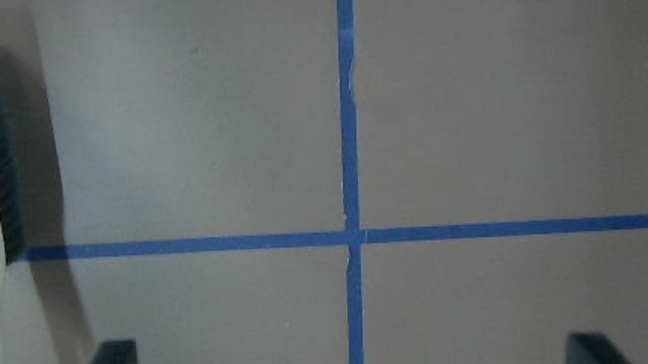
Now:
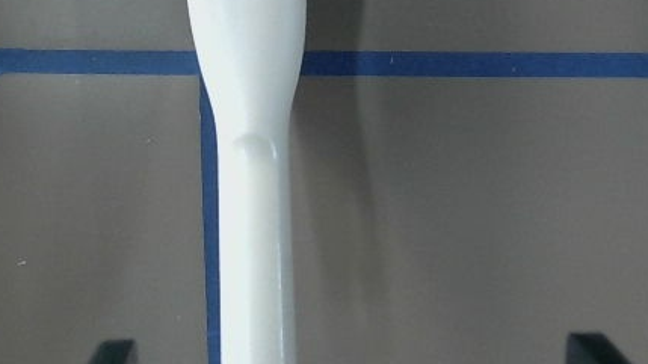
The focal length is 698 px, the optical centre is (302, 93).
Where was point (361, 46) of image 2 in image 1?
[68, 242]
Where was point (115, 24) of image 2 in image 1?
out of view
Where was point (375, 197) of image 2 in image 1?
[89, 328]
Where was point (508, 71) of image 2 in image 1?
[157, 251]
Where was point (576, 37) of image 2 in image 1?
[193, 229]
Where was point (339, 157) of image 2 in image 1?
[64, 306]
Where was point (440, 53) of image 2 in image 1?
[115, 243]
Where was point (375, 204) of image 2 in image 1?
[90, 333]
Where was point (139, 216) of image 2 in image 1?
out of view
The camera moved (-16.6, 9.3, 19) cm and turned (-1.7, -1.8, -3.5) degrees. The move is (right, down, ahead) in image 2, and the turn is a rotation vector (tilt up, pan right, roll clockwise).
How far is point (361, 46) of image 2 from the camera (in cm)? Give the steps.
Same point in image 1: (68, 242)
Lens distortion: small
Without the rotation = (68, 242) rotated by (1.7, 1.8, 3.5) degrees = (85, 205)
Disparity in x = 85 - 361 = -276 px
Pixels from centre = 85 - 302 = -217 px
Depth = (focal length * move right - pixels from centre * move ahead) / disparity = (698 * (-16.6) - (-217) * 19) / (-276) = (-11586.8 - (-4123)) / (-276) = -7463.8 / (-276) = 27.0 cm
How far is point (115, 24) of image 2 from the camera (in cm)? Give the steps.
Same point in image 1: out of view, so can't triangulate
Depth ≈ 27.3 cm
